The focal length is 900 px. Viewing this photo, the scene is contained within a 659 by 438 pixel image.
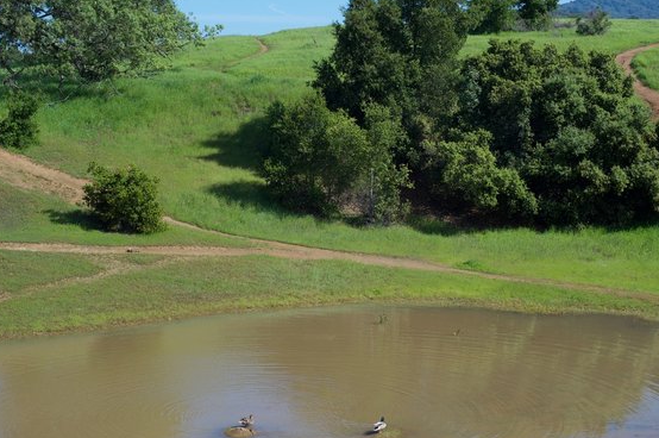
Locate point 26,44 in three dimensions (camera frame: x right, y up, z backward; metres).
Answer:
(-15.25, 8.78, -46.36)

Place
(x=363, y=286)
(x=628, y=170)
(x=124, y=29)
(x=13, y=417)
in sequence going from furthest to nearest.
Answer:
(x=124, y=29)
(x=628, y=170)
(x=363, y=286)
(x=13, y=417)

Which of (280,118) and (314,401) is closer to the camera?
(314,401)

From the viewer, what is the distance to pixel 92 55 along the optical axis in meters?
47.1

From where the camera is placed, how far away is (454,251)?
35725 millimetres

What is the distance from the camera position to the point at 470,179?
1466 inches

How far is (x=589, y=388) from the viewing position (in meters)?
20.5

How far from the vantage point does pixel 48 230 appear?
3316 centimetres

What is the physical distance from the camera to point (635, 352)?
23899mm

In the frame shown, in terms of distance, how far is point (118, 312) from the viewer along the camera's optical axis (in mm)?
27189

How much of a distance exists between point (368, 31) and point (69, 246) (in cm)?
1807

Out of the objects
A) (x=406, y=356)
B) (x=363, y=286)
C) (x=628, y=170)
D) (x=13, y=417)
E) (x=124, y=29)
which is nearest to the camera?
(x=13, y=417)

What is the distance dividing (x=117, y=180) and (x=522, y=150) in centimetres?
1757

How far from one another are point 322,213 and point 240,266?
813cm

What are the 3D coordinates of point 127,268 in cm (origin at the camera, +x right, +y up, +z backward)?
(-672, -165, -3041)

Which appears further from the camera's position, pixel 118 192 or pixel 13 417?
pixel 118 192

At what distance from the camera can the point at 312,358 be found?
900 inches

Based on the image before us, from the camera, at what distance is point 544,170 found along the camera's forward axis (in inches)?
1514

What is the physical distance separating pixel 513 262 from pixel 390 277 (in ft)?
17.8

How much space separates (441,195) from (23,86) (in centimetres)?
2485

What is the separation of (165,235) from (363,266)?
7558mm

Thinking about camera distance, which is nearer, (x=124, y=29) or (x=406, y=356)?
(x=406, y=356)

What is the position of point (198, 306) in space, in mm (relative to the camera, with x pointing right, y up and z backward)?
(-4100, -2734, -28372)
